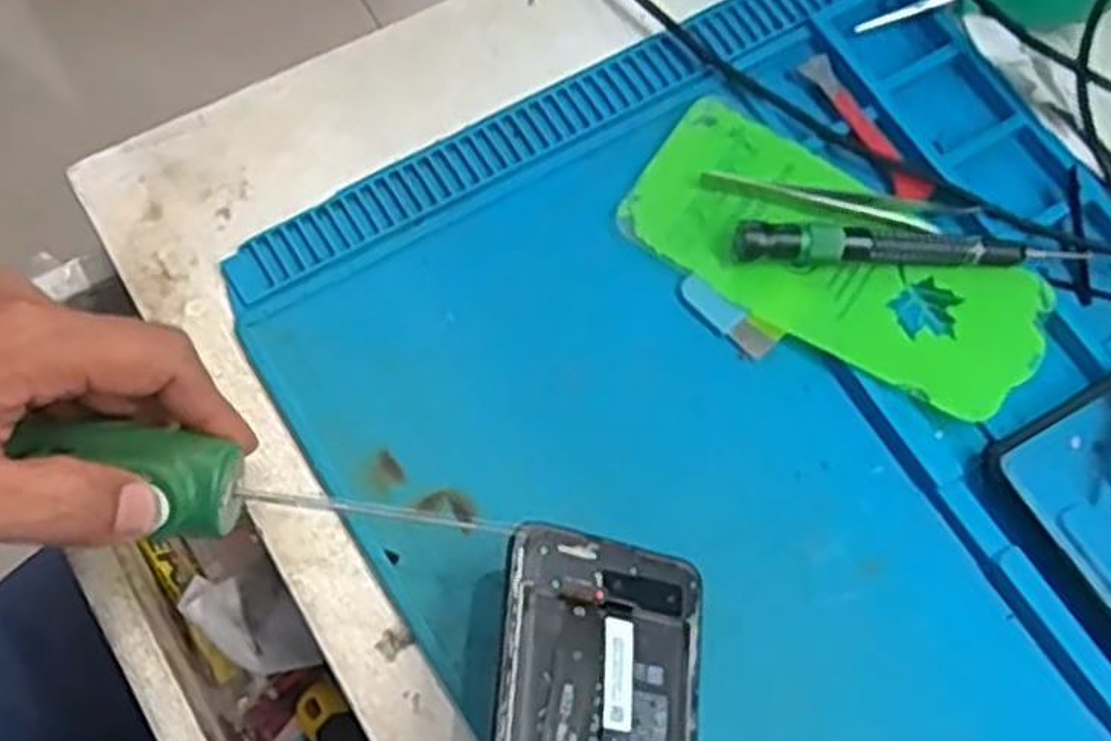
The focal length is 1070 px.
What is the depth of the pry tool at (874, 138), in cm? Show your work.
Opposite edges: (803, 62), (924, 202)
Real size across the view ≈ 7.4 cm
Size in pixels = √((924 − 803)² + (202 − 62)²) = 185 px
Depth = focal length × real size / size in pixels = 1070 × 7.4 / 185 = 42.8 cm
